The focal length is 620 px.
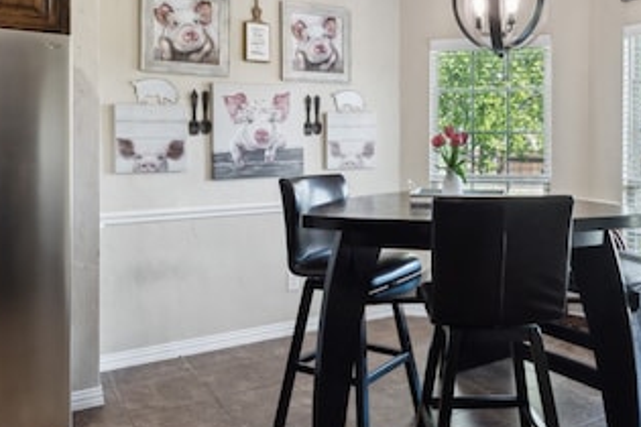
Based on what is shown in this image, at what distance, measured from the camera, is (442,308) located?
190 centimetres

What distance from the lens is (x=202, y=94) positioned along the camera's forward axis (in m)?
3.78

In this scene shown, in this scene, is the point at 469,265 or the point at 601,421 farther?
the point at 601,421

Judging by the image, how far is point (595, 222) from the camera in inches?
80.5

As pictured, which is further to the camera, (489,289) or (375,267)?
(375,267)

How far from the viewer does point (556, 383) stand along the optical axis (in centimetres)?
318

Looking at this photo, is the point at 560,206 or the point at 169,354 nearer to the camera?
the point at 560,206

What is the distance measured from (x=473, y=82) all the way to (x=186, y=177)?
2060 mm

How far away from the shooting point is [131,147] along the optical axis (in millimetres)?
3651

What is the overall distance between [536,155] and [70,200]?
114 inches

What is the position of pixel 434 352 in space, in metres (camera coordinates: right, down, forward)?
(0.43, 0.50, 2.30)

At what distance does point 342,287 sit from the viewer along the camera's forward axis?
2.28m

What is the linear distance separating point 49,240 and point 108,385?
1.07 m

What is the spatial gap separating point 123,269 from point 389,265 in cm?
176

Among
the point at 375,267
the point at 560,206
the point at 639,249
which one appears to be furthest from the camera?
the point at 639,249

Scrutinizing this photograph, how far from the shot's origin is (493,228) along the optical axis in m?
1.81

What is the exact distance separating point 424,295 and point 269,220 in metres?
1.98

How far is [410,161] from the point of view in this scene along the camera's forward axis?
4466 mm

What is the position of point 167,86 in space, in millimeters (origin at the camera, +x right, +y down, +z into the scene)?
(-874, -754, 3680)

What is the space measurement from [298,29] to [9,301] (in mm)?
2281

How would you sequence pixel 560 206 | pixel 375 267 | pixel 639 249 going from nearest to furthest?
pixel 560 206
pixel 375 267
pixel 639 249

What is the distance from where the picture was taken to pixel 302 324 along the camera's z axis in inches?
110

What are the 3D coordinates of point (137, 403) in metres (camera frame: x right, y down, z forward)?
(-0.86, 0.90, 3.26)
